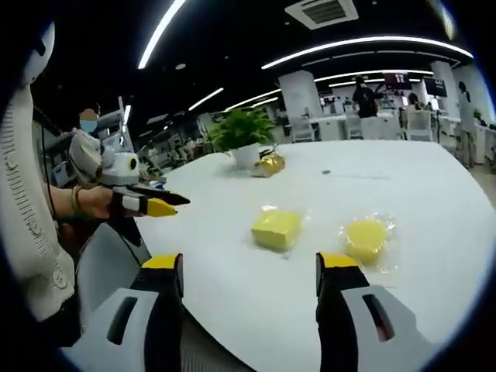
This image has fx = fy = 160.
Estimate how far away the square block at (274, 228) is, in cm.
33.4
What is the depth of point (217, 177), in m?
0.951
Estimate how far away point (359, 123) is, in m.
2.348
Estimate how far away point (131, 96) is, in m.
2.942
